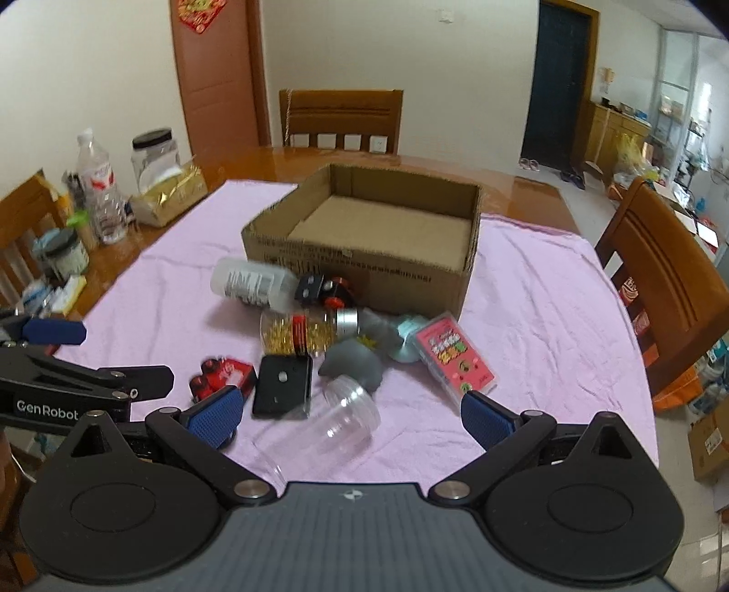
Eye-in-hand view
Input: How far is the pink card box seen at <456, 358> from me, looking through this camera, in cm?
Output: 30cm or so.
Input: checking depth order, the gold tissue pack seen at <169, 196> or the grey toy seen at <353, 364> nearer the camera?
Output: That would be the grey toy.
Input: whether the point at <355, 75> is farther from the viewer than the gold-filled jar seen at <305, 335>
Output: Yes
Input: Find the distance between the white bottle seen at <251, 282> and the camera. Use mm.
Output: It's 327mm away.
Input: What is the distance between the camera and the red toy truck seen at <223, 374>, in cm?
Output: The camera is 28cm from the red toy truck seen at <223, 374>.
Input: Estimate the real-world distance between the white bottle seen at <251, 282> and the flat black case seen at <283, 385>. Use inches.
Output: My estimate is 4in.
